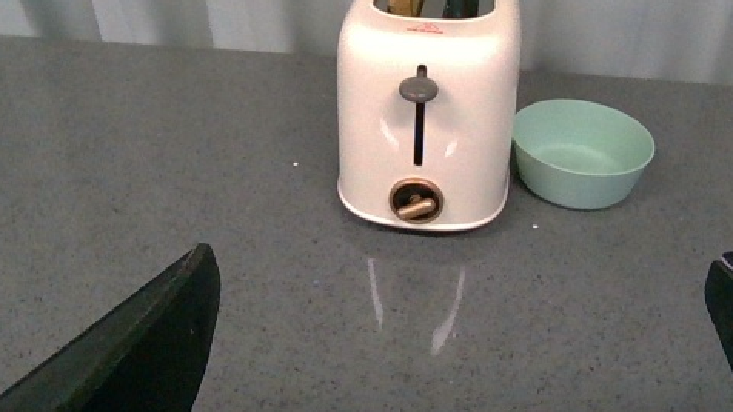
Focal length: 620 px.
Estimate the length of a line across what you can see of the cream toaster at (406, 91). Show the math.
Actual span ~ 12.2 cm
Edges: (338, 91), (516, 91)
Span in pixels = 516 - 338 = 178 px
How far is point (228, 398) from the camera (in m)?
0.35
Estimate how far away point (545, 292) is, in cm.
42.7
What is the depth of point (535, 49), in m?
0.74
